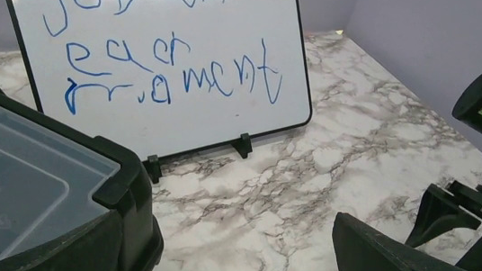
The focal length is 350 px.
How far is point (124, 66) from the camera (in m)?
0.450
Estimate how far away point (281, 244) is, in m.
0.474
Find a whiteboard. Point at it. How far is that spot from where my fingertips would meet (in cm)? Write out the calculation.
Where the fingertips would meet: at (226, 222), depth ≈ 14.9 cm
Whiteboard: at (165, 57), depth ≈ 47.7 cm
Ahead = object depth − fingertip depth = 47.7 − 14.9 = 32.8 cm
Right of the fingertips ≈ -9.7 cm
Down from the fingertips ≈ -18.3 cm
Total distance = √(ahead² + right² + down²) = √(32.8² + (-9.7)² + (-18.3)²) = 38.8 cm
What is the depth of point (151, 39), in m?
0.464
